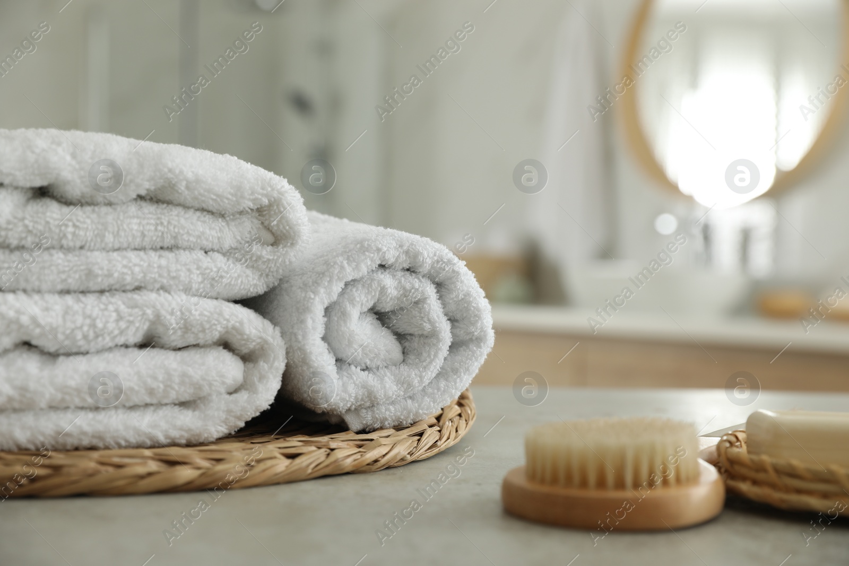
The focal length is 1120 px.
how long the wooden brush base in real life
10.0 centimeters
I need the width of the rolled white towel at pixel x=377, y=324.
11.4 centimeters
Would you say the rolled white towel at pixel x=377, y=324 or the natural bristle of brush at pixel x=613, y=454 is farther from the camera?
the rolled white towel
